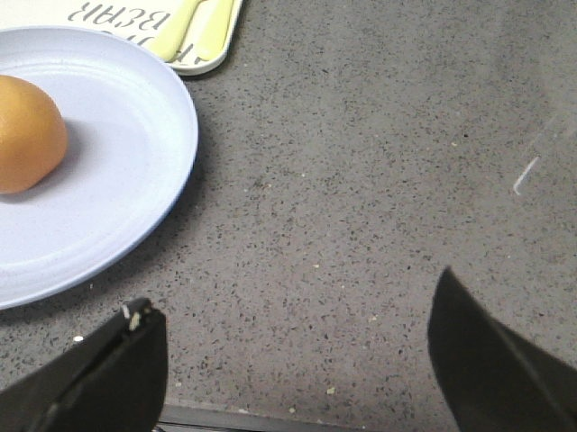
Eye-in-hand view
Query: From this vantage point, how far off is the surface at (x=63, y=337)?
Result: 0.243 m.
Query: I'd like the distance from the camera to the plate at (x=109, y=180).
Result: 0.300 m.
Query: Distance from the surface at (x=104, y=202) to the orange at (x=27, y=135)?
Result: 0.059 m.
